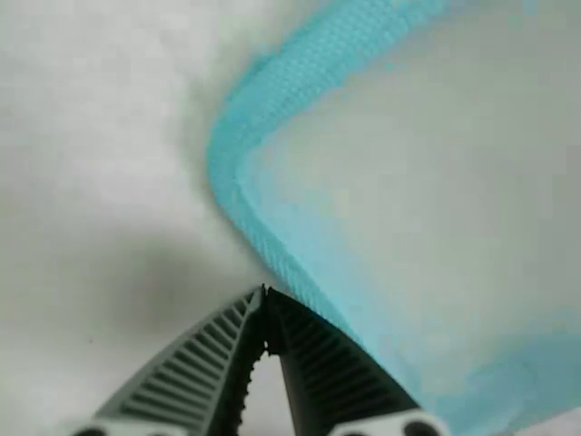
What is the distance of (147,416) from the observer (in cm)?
8.4

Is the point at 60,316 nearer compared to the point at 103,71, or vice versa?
the point at 103,71

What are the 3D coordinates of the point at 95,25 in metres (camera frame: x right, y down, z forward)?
(-0.057, -0.057, 0.120)

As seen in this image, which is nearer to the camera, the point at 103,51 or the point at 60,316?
the point at 103,51

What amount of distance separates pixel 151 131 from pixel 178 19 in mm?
35

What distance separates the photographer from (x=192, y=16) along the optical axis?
0.398ft

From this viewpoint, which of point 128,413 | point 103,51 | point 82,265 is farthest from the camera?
point 82,265

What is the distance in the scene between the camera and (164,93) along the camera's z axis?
0.422 feet

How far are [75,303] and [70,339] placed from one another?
17 mm

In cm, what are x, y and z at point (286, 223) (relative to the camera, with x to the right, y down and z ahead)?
(-0.2, 0.2, 15.6)

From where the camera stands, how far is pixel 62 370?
0.168 metres

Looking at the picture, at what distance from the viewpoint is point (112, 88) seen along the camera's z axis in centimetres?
12.7

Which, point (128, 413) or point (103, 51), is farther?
point (103, 51)

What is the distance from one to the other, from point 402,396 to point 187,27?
0.378 feet

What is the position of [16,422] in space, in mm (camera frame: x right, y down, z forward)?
(-121, 89, 179)

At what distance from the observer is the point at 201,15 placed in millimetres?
122

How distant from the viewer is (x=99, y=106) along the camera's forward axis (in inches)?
5.08

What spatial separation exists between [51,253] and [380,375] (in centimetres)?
12.1

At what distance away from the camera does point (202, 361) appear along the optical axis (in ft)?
0.318

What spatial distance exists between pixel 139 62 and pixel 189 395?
9.6 cm

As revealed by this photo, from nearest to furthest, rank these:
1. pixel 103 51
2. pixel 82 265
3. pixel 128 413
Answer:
1. pixel 128 413
2. pixel 103 51
3. pixel 82 265

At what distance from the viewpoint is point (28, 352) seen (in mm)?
164
